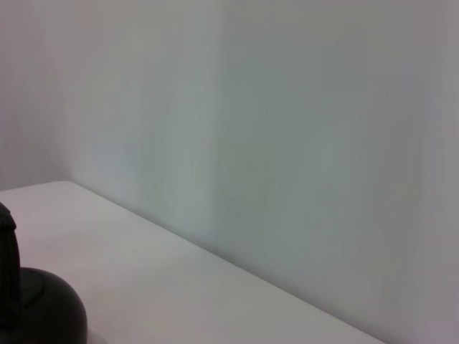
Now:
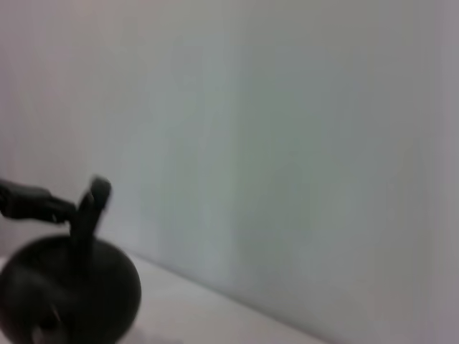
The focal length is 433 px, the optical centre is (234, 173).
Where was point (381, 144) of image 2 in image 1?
[373, 95]
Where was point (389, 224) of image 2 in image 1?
[372, 183]
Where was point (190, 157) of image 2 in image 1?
[167, 98]
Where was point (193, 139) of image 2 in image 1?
[170, 78]
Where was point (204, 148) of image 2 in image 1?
[182, 89]
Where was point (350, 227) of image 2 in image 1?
[331, 183]
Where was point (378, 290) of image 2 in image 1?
[354, 249]
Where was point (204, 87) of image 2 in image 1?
[183, 20]
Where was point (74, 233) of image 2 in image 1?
moved
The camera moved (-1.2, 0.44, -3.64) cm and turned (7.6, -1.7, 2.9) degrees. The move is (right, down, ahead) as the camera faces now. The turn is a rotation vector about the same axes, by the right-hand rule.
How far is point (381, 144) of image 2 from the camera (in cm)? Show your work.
Same point in image 1: (373, 95)
Lens distortion: small
Corrected for the turn = (373, 95) rotated by (-7.6, 1.7, -2.9) degrees = (382, 146)
Shift in y = 146 - 144 = 2 px, too small to triangulate
Depth ≈ 41.9 cm
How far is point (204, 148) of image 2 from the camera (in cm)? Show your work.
Same point in image 1: (182, 89)
Lens distortion: small
Corrected for the turn = (182, 89) rotated by (-7.6, 1.7, -2.9) degrees = (193, 150)
Shift in x = 193 - 204 = -11 px
Pixels from centre = 193 - 234 = -41 px
Depth = (focal length · move right - pixels from centre · move ahead) / shift = (433 · (-1.2) - (-41) · (-3.64)) / (-11) = (-519.6 - 149.24) / (-11) = -668.84 / (-11) = 60.8 cm
